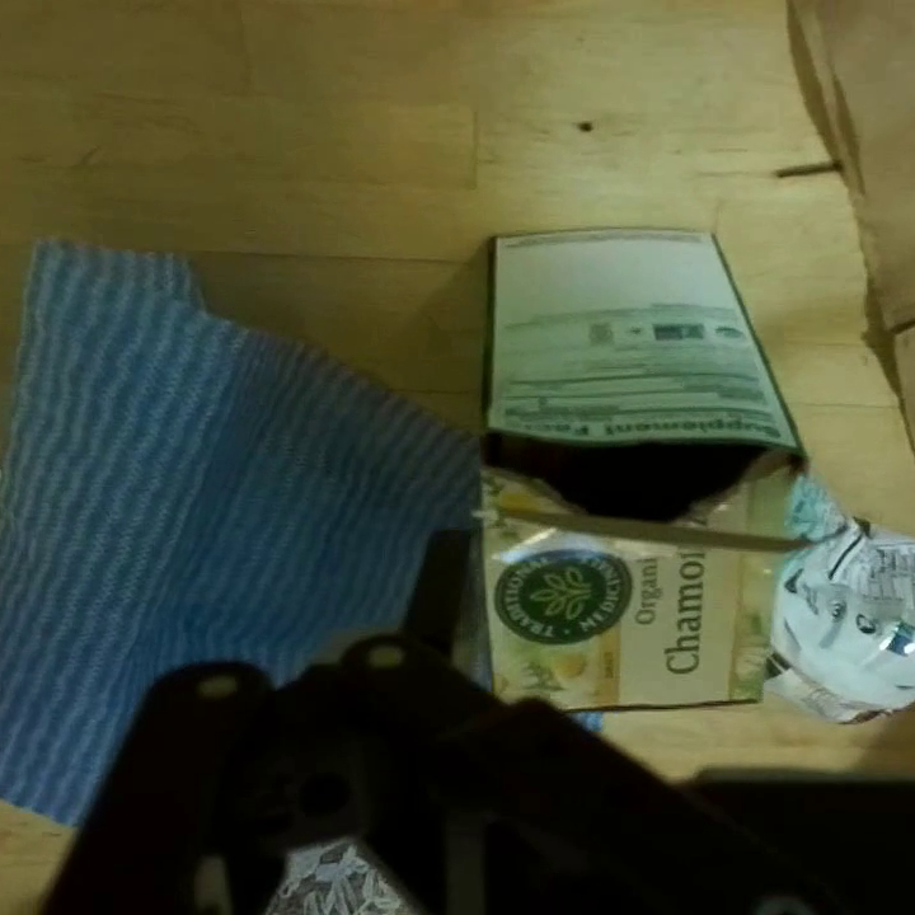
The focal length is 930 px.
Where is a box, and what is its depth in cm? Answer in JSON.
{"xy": [644, 455], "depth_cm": 19.2}
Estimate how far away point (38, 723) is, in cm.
28.5
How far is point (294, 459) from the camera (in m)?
0.305
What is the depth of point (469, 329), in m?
0.295
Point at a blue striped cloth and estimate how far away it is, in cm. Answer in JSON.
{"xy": [231, 484], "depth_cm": 30.0}
